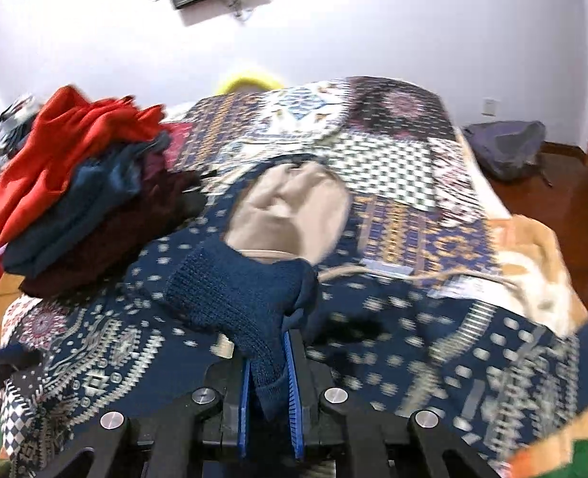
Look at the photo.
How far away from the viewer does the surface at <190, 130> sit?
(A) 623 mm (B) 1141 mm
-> (A) 623 mm
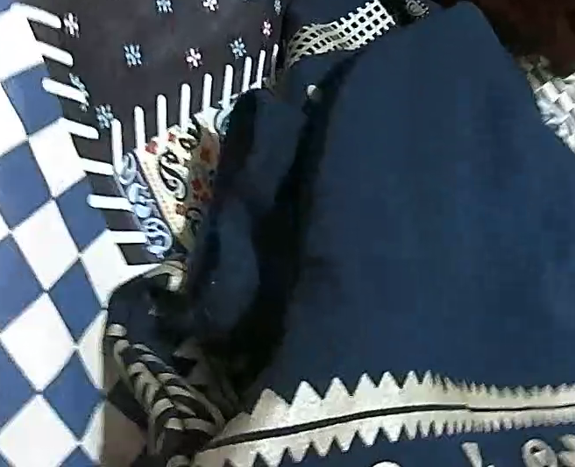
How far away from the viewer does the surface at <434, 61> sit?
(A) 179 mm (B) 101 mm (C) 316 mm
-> (A) 179 mm
